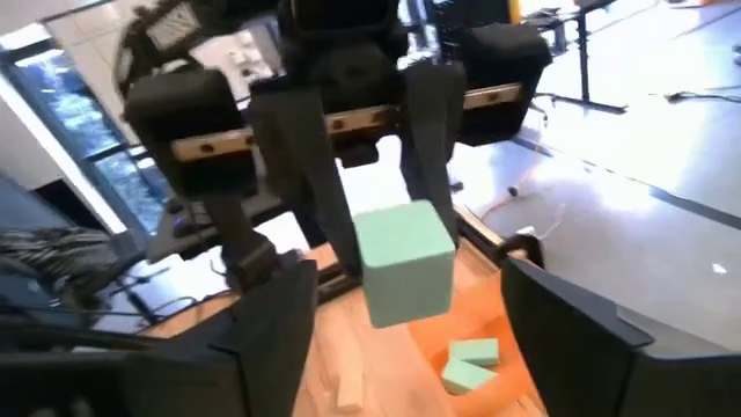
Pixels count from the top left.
(1) In a depth map from this camera where larger values mean farther, would the teal block at <405, 242> have a larger value than the small teal-green wooden block at <464, 375>?
Solution: No
(2) If the small teal-green wooden block at <464, 375> were put where the teal block at <405, 242> is and the teal block at <405, 242> where the small teal-green wooden block at <464, 375> is, would the teal block at <405, 242> be moving away from the camera?
Solution: Yes
